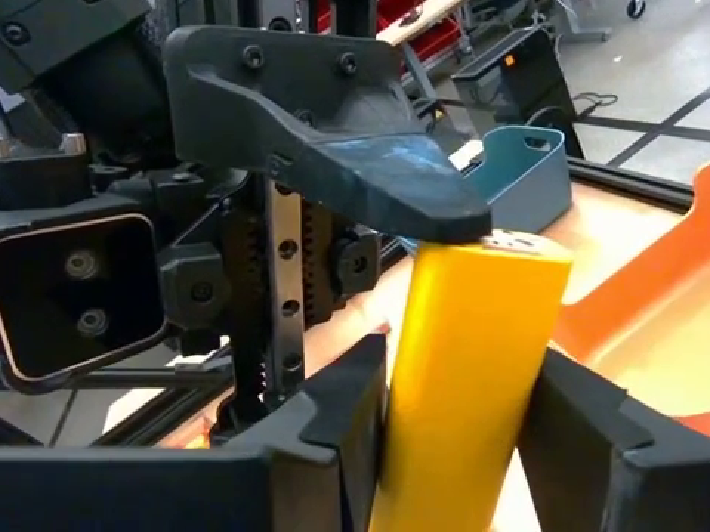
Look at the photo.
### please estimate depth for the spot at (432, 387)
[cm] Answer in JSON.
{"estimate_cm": 8}

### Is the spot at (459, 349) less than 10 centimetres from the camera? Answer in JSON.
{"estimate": true}

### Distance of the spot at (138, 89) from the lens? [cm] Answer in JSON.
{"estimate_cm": 18}

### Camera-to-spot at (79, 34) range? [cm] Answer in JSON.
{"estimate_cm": 17}

